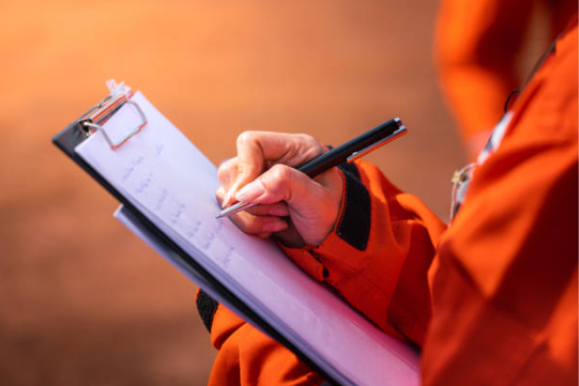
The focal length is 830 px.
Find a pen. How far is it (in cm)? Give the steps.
Location: (341, 154)
Edges: (215, 216), (402, 125)
Size in pixels = √((402 − 215)² + (216 − 125)²) = 208 px
Actual size ≈ 14.7 cm
Depth = focal length × actual size / size in pixels = 830 × 14.7 / 208 = 58.7 cm
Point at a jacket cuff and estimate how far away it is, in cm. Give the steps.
Location: (342, 230)
Edges: (310, 275), (365, 186)
Size in pixels = √((365 − 310)² + (275 − 186)²) = 105 px
Actual size ≈ 7.2 cm
Depth = focal length × actual size / size in pixels = 830 × 7.2 / 105 = 56.9 cm
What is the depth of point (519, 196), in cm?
43.9
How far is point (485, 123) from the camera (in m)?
0.66
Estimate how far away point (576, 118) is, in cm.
43.7
